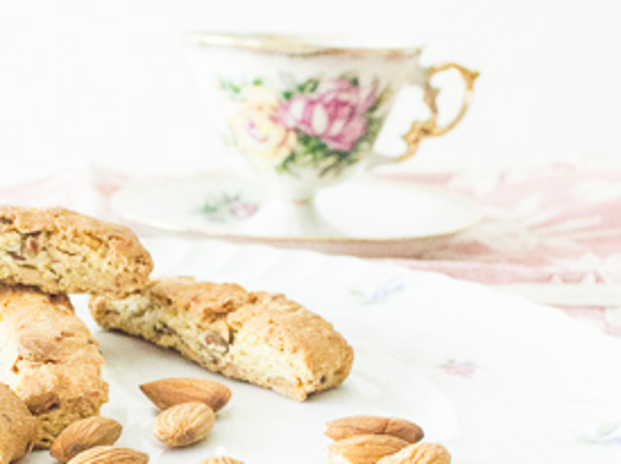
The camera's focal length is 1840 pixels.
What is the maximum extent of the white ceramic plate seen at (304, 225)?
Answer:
0.123m.
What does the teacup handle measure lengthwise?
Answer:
0.038m.
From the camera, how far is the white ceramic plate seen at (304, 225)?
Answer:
0.593m.
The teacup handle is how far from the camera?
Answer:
0.604m.
